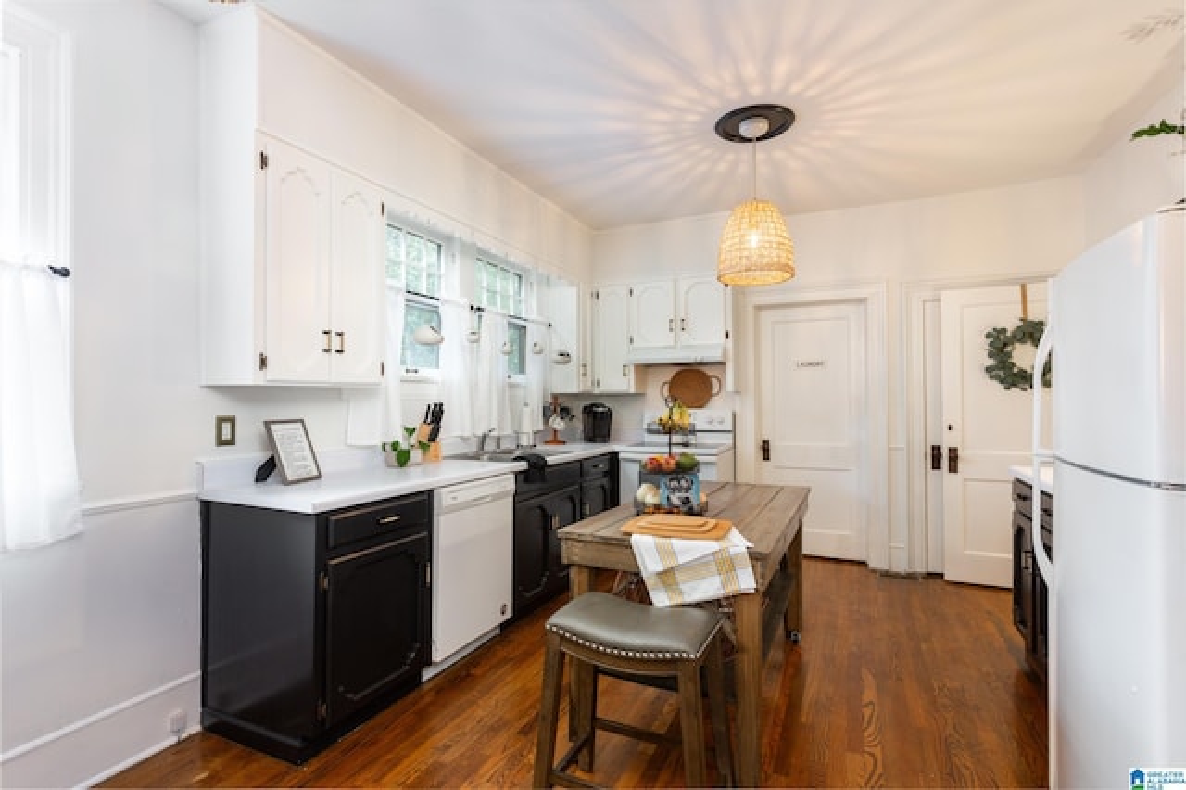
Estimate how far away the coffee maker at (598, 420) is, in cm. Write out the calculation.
Edges: (596, 401), (596, 443)
Real span ≈ 34.8 cm
Span in pixels = 443 - 401 = 42 px
Focal length ≈ 550 px
Depth = focal length × real span / span in pixels = 550 × 34.8 / 42 = 455.7 cm
